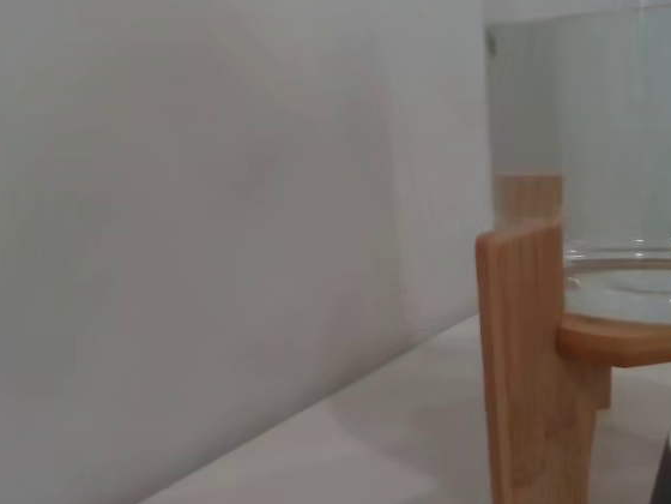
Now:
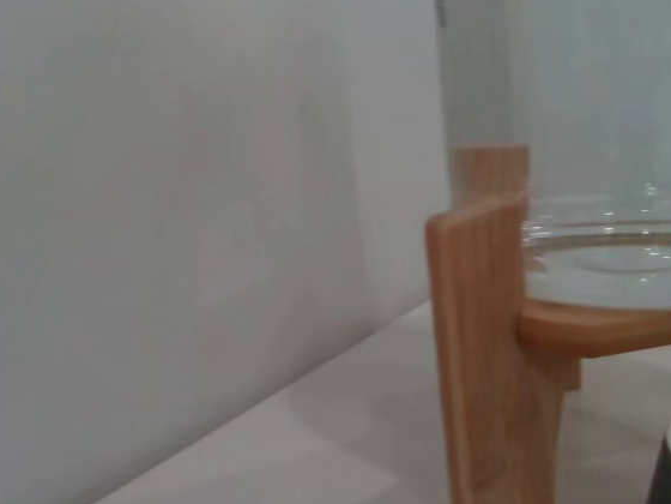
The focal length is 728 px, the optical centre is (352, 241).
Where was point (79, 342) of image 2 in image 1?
[147, 345]
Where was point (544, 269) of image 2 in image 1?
[578, 288]
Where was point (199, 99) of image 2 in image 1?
[261, 126]
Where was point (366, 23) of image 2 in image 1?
[411, 59]
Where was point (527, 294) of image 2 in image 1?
[565, 309]
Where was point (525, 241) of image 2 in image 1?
[564, 261]
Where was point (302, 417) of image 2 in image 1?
[345, 424]
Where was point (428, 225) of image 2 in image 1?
[478, 242]
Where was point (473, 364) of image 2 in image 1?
[516, 370]
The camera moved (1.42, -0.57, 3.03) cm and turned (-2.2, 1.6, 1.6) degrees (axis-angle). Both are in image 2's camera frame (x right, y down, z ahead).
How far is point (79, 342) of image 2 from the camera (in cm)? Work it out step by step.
In image 1: (147, 345)
Lens distortion: small
Without the rotation = (147, 345) rotated by (2.2, -1.6, -1.6) degrees = (129, 323)
Shift in x = 129 - 79 = 50 px
Pixels from centre = 129 - 352 = -223 px
Depth = (focal length * move right - pixels from centre * move ahead) / shift = (728 * 1.42 - (-223) * 3.03) / 50 = (1033.76 - (-675.69)) / 50 = 1709.45 / 50 = 34.2 cm
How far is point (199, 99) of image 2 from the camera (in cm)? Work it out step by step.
In image 1: (261, 126)
Lens distortion: small
Without the rotation = (261, 126) rotated by (2.2, -1.6, -1.6) degrees = (236, 100)
Shift in x = 236 - 199 = 37 px
Pixels from centre = 236 - 352 = -116 px
Depth = (focal length * move right - pixels from centre * move ahead) / shift = (728 * 1.42 - (-116) * 3.03) / 37 = (1033.76 - (-351.48)) / 37 = 1385.24 / 37 = 37.4 cm
